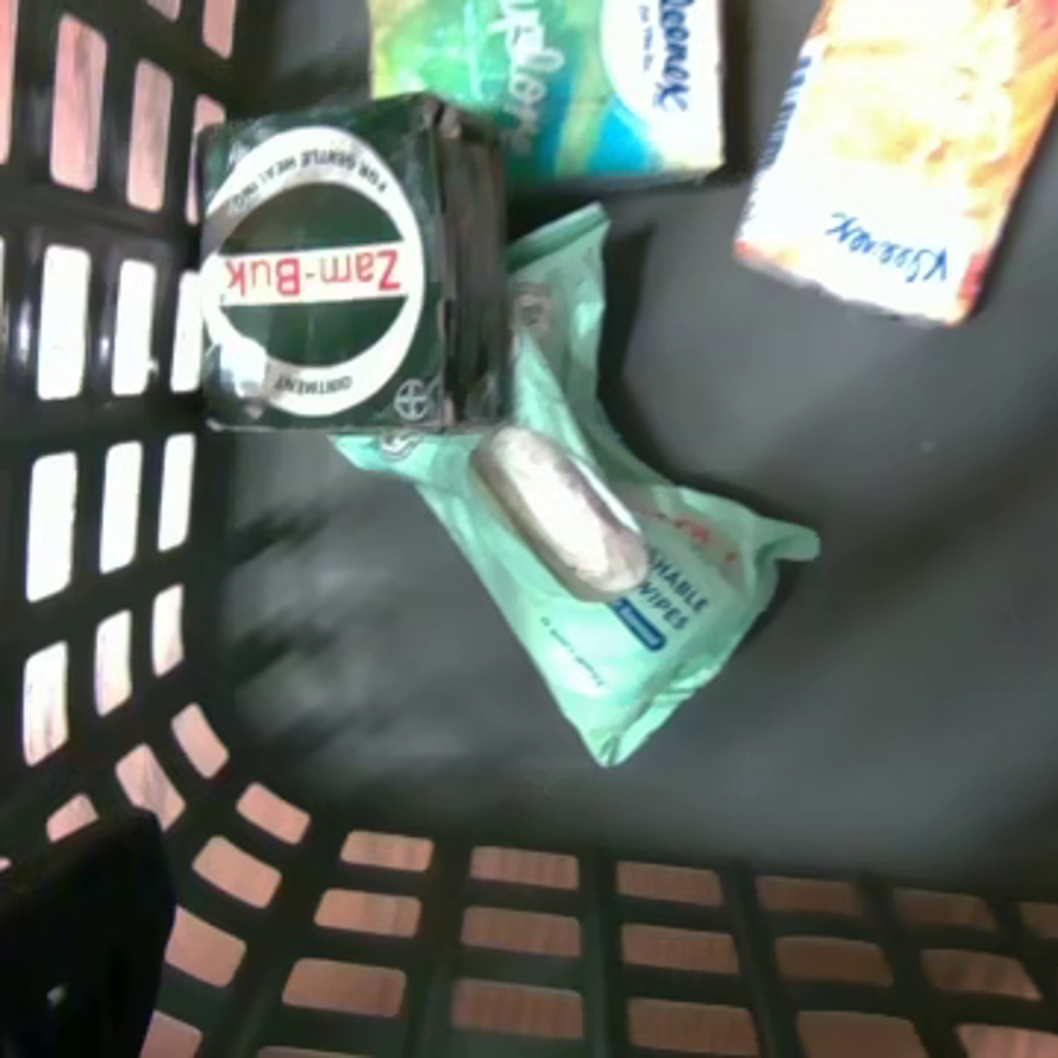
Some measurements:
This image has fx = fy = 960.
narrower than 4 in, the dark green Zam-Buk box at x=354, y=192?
yes
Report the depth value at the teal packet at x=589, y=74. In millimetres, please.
198
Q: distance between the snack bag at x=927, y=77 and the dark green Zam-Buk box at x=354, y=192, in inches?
4.8
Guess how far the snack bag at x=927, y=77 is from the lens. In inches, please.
7.9
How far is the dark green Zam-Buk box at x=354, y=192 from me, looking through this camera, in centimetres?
18.2
